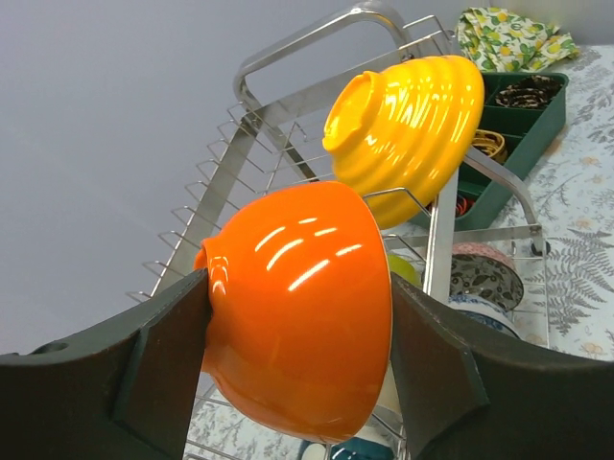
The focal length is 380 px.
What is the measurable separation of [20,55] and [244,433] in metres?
0.630

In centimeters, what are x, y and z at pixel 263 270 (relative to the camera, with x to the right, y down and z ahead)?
(-1.2, 1.2, 12.3)

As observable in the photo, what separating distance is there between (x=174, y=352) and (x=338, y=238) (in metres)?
0.061

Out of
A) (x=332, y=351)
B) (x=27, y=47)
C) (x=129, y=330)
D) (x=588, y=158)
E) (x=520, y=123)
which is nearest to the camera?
(x=129, y=330)

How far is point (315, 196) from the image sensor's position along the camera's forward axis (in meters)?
0.141

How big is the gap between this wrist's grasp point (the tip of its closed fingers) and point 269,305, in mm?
31

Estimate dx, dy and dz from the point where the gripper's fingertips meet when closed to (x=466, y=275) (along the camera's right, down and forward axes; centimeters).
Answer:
(20.3, 3.3, 30.2)

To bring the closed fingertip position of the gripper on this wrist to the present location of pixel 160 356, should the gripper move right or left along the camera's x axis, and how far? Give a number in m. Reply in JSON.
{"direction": "left", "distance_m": 0.034}

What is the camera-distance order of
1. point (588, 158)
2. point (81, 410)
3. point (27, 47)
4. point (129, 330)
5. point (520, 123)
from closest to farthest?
1. point (81, 410)
2. point (129, 330)
3. point (27, 47)
4. point (588, 158)
5. point (520, 123)

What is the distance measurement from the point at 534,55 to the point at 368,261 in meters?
0.825

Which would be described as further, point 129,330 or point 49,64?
point 49,64

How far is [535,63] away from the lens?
72.3 centimetres

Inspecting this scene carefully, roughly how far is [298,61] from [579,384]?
0.665 m

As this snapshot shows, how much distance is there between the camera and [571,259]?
1.644 feet

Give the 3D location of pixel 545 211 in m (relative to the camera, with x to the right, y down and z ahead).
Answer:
(0.369, -0.033, 0.559)

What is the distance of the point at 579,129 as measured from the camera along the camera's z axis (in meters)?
0.602

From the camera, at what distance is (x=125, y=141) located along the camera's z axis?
1.740 ft

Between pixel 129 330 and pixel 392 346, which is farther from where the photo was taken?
pixel 392 346

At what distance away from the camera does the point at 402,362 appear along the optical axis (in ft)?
0.384

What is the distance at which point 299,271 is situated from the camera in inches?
4.75

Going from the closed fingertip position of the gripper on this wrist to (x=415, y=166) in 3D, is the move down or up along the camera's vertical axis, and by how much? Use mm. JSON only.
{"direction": "up", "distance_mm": 55}

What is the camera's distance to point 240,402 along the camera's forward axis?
0.433 feet

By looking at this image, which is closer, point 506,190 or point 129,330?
point 129,330

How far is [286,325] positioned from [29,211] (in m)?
0.522

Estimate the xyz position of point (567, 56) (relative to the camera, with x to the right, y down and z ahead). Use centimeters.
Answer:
(49.5, -32.8, 68.6)

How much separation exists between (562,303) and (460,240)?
0.146 m

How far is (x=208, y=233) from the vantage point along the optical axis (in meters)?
0.385
